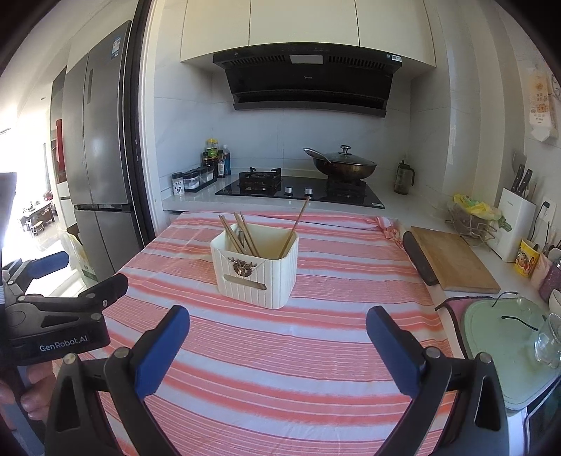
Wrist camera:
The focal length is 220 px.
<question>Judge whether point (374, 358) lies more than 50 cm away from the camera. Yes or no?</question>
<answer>No</answer>
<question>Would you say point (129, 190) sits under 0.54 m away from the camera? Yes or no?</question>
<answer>No</answer>
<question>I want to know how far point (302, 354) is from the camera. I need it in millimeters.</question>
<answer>333 mm</answer>
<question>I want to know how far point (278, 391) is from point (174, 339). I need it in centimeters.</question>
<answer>25.3 cm</answer>
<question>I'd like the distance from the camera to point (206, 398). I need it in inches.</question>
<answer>9.9 in</answer>
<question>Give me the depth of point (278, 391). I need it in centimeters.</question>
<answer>27.0 cm</answer>
